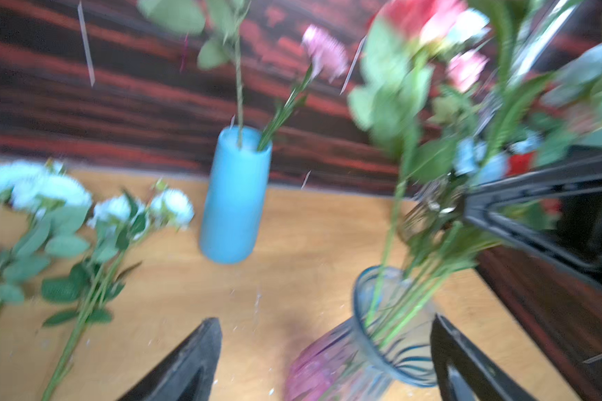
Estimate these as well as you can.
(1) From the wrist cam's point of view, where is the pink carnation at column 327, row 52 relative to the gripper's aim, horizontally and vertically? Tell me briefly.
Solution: Adjust 9 mm right and 107 mm up.
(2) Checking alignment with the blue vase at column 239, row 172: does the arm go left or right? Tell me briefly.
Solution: Should be left.
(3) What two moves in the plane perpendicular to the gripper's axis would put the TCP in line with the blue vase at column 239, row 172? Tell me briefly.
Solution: You'd move 111 mm left and 30 mm down.
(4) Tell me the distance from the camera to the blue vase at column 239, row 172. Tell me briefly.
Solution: About 321 mm.
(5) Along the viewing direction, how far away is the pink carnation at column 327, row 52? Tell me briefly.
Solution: It's about 301 mm away.
